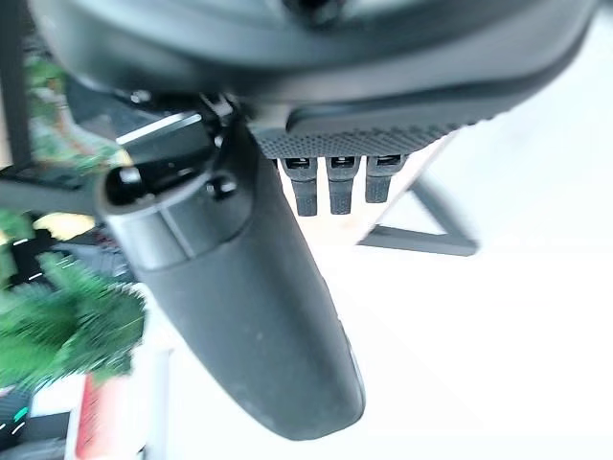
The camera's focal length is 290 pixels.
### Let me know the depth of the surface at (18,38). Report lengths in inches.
Close to 7.0 inches.

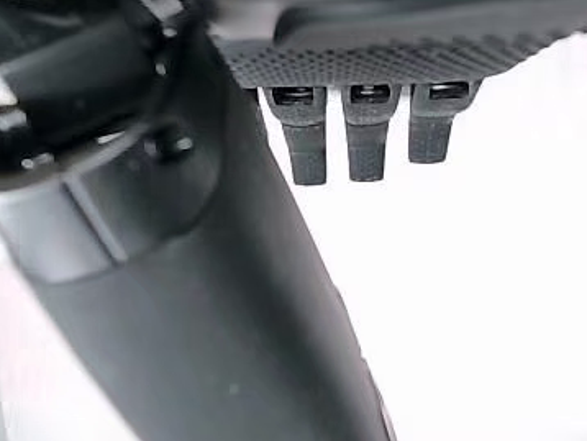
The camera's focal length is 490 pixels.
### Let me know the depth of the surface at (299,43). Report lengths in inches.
Close to 2.8 inches.

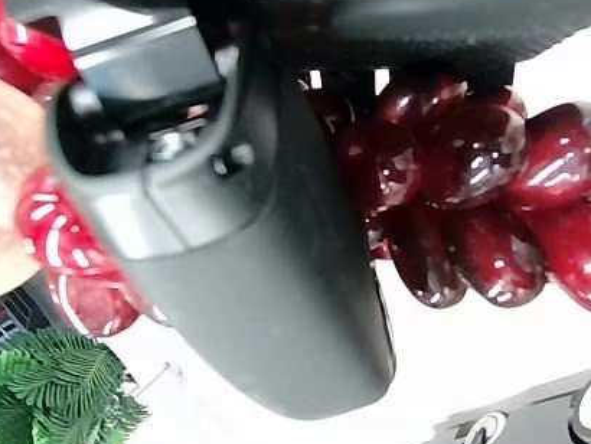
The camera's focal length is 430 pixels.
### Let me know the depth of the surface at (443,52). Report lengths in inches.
Close to 3.0 inches.

